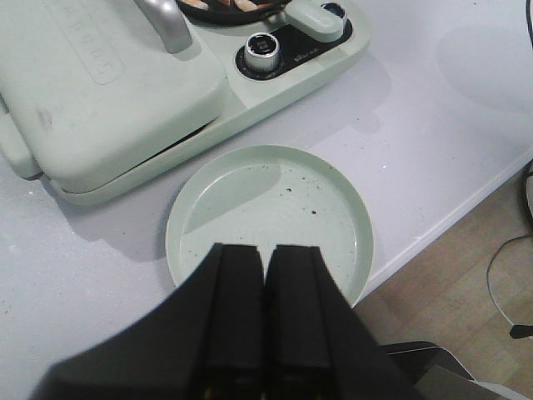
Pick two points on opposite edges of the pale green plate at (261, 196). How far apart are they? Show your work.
Actual size ≈ 18.4 cm
Opposite edges: (171, 209), (372, 230)
Size in pixels = sqrt((372 - 171)^2 + (230 - 209)^2) = 202 px
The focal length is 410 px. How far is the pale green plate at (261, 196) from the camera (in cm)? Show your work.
Distance = focal length * actual size / size in pixels = 410 * 18.4 / 202 = 37.3 cm
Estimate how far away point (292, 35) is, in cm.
41.8
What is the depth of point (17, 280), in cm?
35.4
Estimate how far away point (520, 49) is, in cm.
50.4
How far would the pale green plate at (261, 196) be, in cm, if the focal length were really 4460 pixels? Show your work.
Distance = focal length * actual size / size in pixels = 4460 * 18.4 / 202 = 406.3 cm
